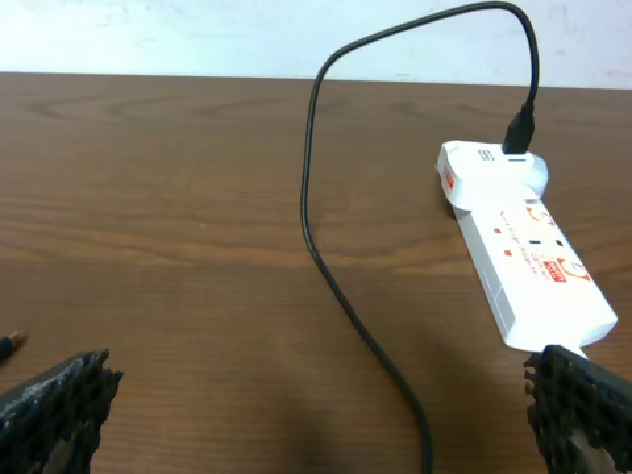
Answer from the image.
In photo terms, if a rope tied to the black plug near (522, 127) is pulled leftwards, does the black plug move away from the centre or toward the centre? -> Toward the centre
In the camera image, with column numbers increasing leftward, does the black plug have a larger or smaller column number than the gripper? -> Smaller
If the camera had to face the white adapter squarely, which way would it rotate, left or right? -> Right
Suppose the gripper picks items starting from the bottom of the frame and working up. Which of the white adapter or the black plug does it pick second? -> The black plug
